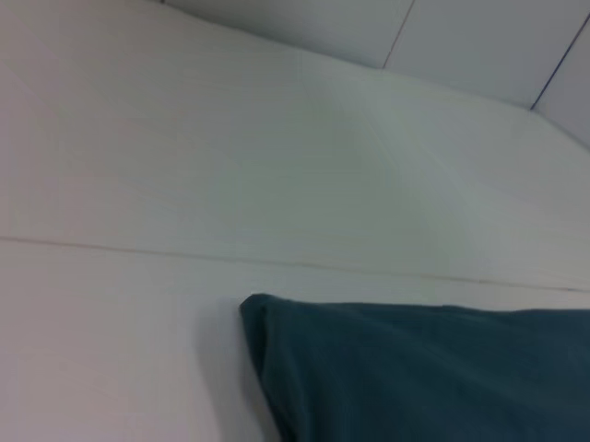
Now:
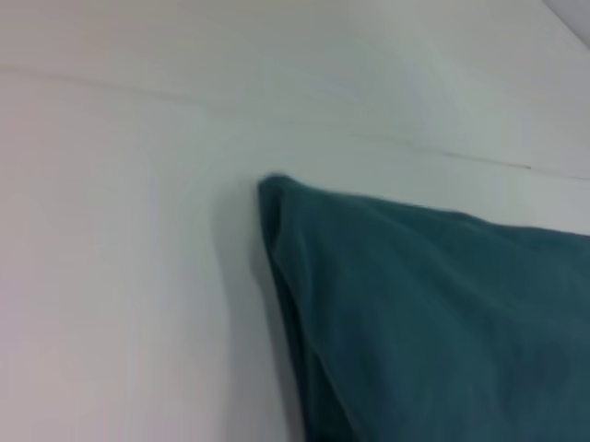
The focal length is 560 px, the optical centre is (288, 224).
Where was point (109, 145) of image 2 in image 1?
[138, 317]
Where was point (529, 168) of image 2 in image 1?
[581, 291]
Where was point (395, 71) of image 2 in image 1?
[422, 205]
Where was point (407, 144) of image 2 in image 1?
[447, 279]
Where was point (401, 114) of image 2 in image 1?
[436, 248]
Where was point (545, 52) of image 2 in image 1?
[566, 170]
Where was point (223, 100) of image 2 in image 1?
[253, 255]
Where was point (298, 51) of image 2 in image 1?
[322, 197]
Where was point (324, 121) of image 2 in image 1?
[358, 264]
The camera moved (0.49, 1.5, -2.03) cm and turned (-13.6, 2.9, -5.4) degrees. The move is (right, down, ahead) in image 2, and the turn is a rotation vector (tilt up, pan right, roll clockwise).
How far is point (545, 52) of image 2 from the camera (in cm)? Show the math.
Match in image 1: (566, 170)
Lens distortion: small
Corrected for the turn = (566, 170) rotated by (13.6, -2.9, 5.4) degrees = (554, 60)
Disparity in x = 554 - 545 = 9 px, too small to triangulate
Depth: about 88.3 cm
